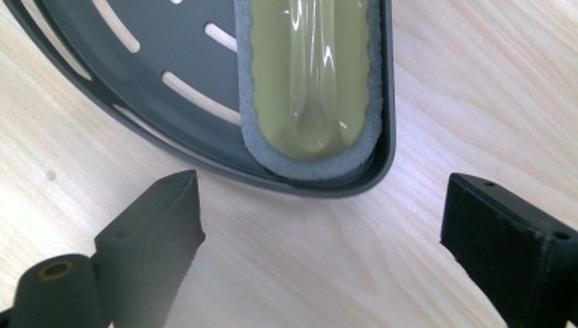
Pixel (365, 128) and the dark grey quarter-round slotted tray at pixel (123, 80) are 0.15 meters apart.
The camera is separated from the dark grey quarter-round slotted tray at pixel (123, 80) by 0.20 meters.
Of the two, pixel (401, 112) and pixel (365, 128), the one nearest the camera is pixel (365, 128).
The camera depth at pixel (86, 26) is 0.20 meters.
